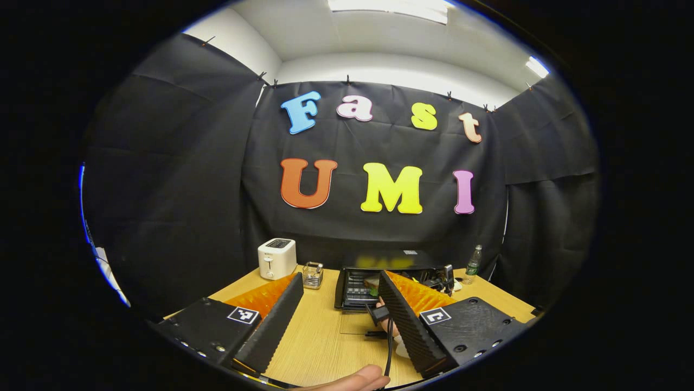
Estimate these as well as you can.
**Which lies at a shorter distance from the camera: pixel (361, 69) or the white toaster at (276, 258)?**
white toaster at (276, 258)

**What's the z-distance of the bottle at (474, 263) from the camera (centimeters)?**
51.6

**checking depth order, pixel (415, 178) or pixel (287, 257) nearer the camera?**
pixel (287, 257)

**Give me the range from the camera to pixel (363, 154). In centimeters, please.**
88.0

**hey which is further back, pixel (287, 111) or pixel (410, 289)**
pixel (287, 111)

